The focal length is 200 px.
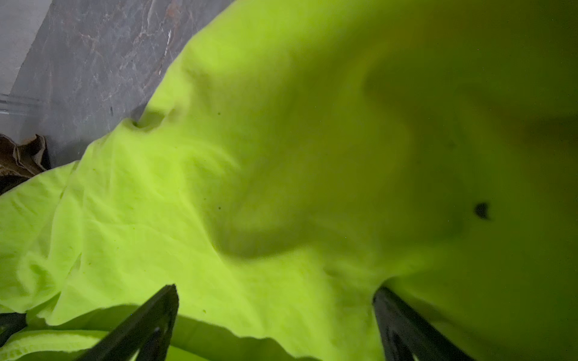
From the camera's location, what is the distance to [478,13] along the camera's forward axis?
0.239ft

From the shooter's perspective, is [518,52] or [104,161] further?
[104,161]

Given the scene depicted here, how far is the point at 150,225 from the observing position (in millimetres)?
155

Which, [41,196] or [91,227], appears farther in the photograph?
[41,196]

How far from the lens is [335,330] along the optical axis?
0.346ft

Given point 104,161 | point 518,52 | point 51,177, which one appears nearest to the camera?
point 518,52

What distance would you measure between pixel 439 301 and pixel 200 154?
0.139 metres

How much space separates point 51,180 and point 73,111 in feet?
0.292

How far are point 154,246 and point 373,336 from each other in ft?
0.505

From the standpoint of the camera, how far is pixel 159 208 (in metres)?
0.151

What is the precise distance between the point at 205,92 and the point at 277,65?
0.168ft

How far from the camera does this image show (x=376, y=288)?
0.096 meters

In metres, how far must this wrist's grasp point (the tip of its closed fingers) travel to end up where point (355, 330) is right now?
0.045

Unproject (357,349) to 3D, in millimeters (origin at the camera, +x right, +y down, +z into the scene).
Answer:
(40, 80, 102)

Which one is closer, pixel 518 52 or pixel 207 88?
pixel 518 52

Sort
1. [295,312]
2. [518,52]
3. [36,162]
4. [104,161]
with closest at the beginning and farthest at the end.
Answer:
[518,52] < [295,312] < [104,161] < [36,162]

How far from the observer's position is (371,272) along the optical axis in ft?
0.314

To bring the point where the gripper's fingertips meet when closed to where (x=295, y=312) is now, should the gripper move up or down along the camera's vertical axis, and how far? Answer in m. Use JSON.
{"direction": "down", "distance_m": 0.021}

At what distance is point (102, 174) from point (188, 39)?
0.138 metres

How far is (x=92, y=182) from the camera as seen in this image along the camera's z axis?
0.195m

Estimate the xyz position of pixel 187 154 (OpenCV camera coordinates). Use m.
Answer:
(-0.059, -0.016, 0.132)

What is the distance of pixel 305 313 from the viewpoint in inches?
4.49

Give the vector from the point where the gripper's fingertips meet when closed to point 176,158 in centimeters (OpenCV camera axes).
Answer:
(-6.8, -6.4, 4.4)

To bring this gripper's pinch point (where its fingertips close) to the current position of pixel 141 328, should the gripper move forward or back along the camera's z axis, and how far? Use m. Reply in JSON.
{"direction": "back", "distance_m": 0.025}

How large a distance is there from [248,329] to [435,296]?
0.373ft

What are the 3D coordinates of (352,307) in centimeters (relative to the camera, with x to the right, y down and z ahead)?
(3.7, 6.0, 10.1)

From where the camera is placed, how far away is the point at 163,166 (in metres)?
0.146
